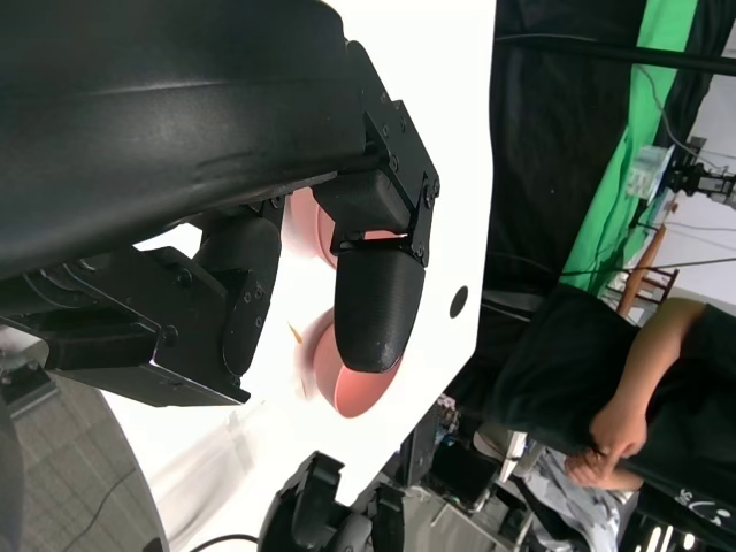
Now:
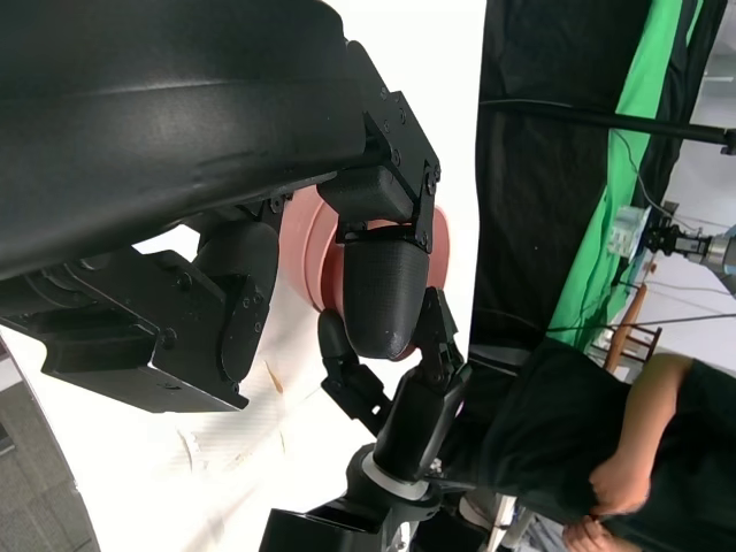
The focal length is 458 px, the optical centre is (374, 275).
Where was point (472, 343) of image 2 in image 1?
[485, 289]
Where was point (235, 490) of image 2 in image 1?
[261, 431]
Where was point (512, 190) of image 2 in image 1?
[528, 132]
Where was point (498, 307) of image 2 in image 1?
[512, 252]
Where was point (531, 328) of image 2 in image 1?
[545, 272]
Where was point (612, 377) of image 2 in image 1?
[624, 321]
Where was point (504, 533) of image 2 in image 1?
[515, 464]
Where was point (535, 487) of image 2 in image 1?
[544, 424]
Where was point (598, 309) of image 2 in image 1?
[614, 252]
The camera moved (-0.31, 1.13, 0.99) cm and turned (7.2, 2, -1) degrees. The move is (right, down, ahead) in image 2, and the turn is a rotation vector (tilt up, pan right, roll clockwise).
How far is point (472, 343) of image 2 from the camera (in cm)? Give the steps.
In image 1: (485, 289)
Lens distortion: small
Without the rotation = (485, 289) rotated by (-7.2, -2, 1) degrees = (469, 349)
Disparity in y = 349 - 343 = 6 px, too small to triangulate
Estimated depth: about 108.7 cm
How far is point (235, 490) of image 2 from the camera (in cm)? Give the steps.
In image 1: (261, 431)
Lens distortion: small
Without the rotation = (261, 431) rotated by (-7.2, -2, 1) degrees = (234, 498)
Disparity in y = 498 - 490 = 8 px, too small to triangulate
Estimated depth: about 42.0 cm
